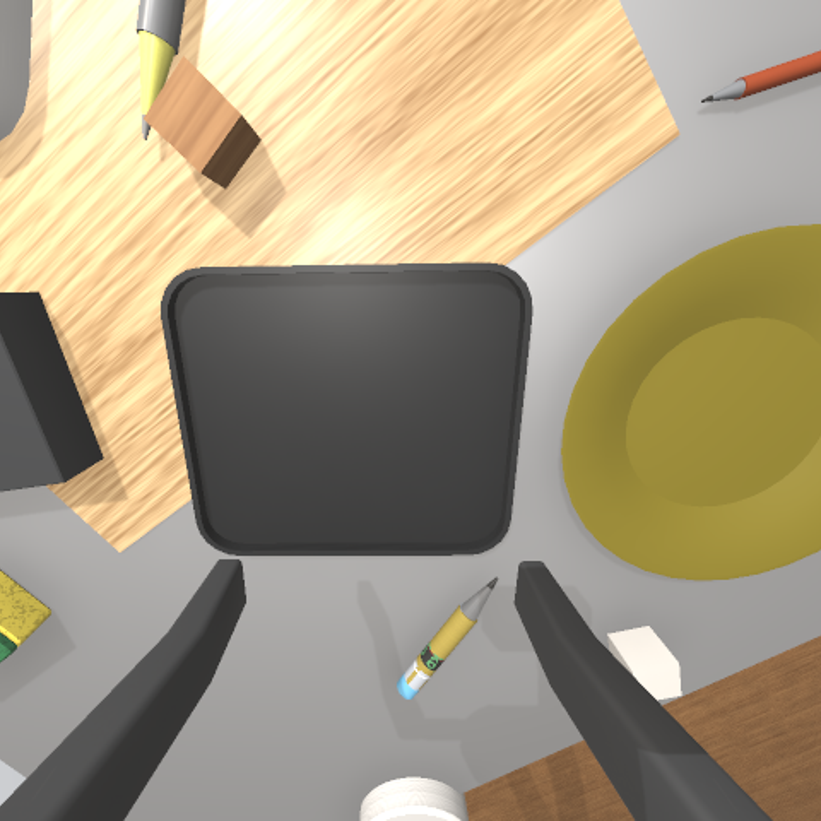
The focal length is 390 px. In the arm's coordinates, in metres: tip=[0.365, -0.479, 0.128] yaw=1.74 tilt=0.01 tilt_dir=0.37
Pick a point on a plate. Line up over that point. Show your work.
Plate: at (750, 404)
Spot straight below the gripper: (379, 459)
Error right in the picture ≈ 0.206 m
Error up in the picture ≈ 0.034 m
Picture right, in the arm's axes = (cos(yaw), sin(yaw)) = (cos(1.74), sin(1.74)) = (-0.168, 0.986)
Picture up, in the arm's axes = (-sin(yaw), cos(yaw)) = (-0.986, -0.168)
Move = error right × picture right + error up × picture up = 0.206 × (-0.168, 0.986) + 0.034 × (-0.986, -0.168) = (-0.068, 0.197) m
Goal = tip + move = (0.365, -0.479) + (-0.068, 0.197) = (0.297, -0.282) m
Length of the move = √((-0.068)² + 0.197²) = 0.208 m
Lined up to begin with (within 0.02 m)? 0.208 ≥ 0.02, so no
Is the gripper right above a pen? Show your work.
Pen: at (820, 60)
Spot straight below the gripper: (379, 459)
Error right in the picture ≈ 0.187 m
Error up in the picture ≈ 0.188 m
Picture right, in the arm's axes = (cos(yaw), sin(yaw)) = (cos(1.74), sin(1.74)) = (-0.168, 0.986)
Picture up, in the arm's axes = (-sin(yaw), cos(yaw)) = (-0.986, -0.168)
Move = error right × picture right + error up × picture up = 0.187 × (-0.168, 0.986) + 0.188 × (-0.986, -0.168) = (-0.217, 0.153) m
Goal = tip + move = (0.365, -0.479) + (-0.217, 0.153) = (0.148, -0.326) m
Length of the move = √((-0.217)² + 0.153²) = 0.266 m
Lined up (within 0.02 m)? 0.266 ≥ 0.02, so no
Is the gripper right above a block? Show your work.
Block: at (202, 125)
Spot straight below the gripper: (379, 459)
Error right in the picture ≈ -0.071 m
Error up in the picture ≈ 0.159 m
Picture right, in the arm's axes = (cos(yaw), sin(yaw)) = (cos(1.74), sin(1.74)) = (-0.168, 0.986)
Picture up, in the arm's axes = (-sin(yaw), cos(yaw)) = (-0.986, -0.168)
Move = error right × picture right + error up × picture up = -0.071 × (-0.168, 0.986) + 0.159 × (-0.986, -0.168) = (-0.145, -0.097) m
Goal = tip + move = (0.365, -0.479) + (-0.145, -0.097) = (0.220, -0.576) m
Length of the move = √((-0.145)² + (-0.097)²) = 0.174 m
Lined up (within 0.02 m)? 0.174 ≥ 0.02, so no
